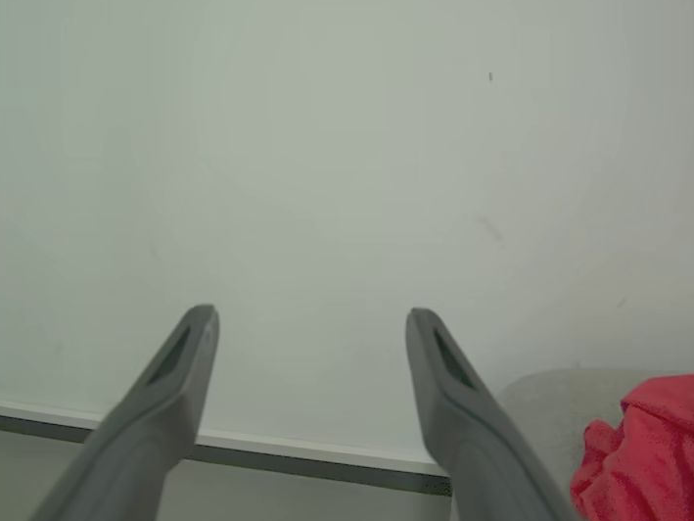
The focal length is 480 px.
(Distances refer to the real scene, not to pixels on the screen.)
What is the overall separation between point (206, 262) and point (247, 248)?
0.065 metres

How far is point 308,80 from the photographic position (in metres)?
0.527

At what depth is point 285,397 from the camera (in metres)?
0.698

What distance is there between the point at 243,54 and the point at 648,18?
397mm

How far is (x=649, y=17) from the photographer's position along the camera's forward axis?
0.463 metres

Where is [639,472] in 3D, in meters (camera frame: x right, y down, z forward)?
(0.165, 0.120, 0.268)

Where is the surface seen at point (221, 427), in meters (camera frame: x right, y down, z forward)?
(-0.202, 0.268, 0.741)

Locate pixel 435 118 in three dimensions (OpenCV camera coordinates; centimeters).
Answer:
(9.2, -15.0, 52.3)

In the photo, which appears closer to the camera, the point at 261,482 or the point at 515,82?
the point at 515,82

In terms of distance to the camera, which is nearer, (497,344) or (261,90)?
(261,90)

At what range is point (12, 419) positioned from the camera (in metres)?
0.794

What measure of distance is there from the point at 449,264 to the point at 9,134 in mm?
584

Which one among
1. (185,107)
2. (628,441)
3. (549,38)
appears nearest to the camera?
(628,441)

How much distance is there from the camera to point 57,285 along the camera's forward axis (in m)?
0.678

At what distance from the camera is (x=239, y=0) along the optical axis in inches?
19.88

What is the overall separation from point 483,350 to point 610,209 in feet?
0.723

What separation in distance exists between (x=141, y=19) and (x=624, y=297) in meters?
0.631

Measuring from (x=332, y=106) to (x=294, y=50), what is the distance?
0.069 metres

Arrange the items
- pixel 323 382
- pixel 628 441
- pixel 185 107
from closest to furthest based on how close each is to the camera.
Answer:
pixel 628 441 < pixel 185 107 < pixel 323 382

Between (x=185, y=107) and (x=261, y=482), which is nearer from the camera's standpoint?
(x=185, y=107)

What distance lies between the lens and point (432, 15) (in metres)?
0.488

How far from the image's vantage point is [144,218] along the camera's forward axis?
0.616m

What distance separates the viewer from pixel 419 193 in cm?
55.6
